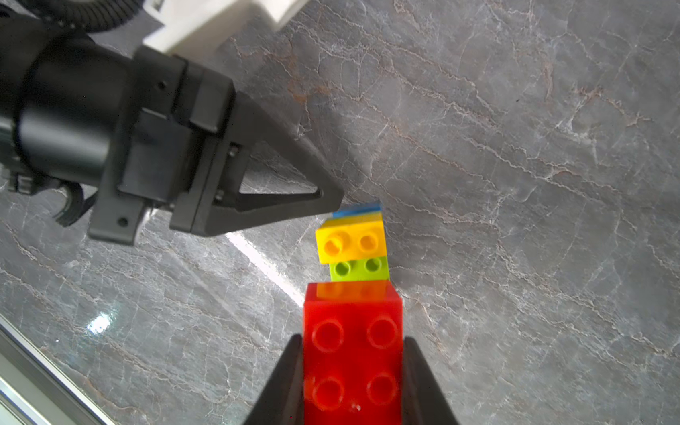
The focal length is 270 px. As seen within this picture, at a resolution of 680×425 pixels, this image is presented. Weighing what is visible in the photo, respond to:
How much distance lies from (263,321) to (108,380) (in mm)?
144

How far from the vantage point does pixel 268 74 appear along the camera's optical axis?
18.6 centimetres

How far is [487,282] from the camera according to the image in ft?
0.613

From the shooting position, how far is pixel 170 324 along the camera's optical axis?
0.728 feet

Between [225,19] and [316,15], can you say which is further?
[316,15]

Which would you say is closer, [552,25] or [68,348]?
[552,25]

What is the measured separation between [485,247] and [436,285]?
0.042 metres

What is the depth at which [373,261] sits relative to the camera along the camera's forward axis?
0.438ft

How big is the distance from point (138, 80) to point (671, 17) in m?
0.287

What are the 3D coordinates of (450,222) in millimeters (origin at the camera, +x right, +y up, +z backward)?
(77, -6, -184)

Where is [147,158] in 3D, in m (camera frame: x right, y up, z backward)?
(-0.069, 0.018, -0.101)

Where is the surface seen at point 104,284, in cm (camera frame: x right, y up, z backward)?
(-18.5, -5.2, -22.5)

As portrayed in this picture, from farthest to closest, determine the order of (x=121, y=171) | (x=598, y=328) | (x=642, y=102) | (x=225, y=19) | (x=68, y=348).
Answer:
(x=68, y=348), (x=598, y=328), (x=642, y=102), (x=225, y=19), (x=121, y=171)

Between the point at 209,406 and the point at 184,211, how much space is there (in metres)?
0.178

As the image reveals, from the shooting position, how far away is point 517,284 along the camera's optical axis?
18.5 cm

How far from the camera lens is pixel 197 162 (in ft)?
0.412

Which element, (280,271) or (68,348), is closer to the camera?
(280,271)

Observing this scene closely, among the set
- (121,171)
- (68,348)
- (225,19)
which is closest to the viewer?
(121,171)

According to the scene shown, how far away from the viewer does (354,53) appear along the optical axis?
17.7 centimetres

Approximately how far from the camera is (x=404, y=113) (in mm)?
178

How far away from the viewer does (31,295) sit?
23.4 cm

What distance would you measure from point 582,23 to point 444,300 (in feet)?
0.618

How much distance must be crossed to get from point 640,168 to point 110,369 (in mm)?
412
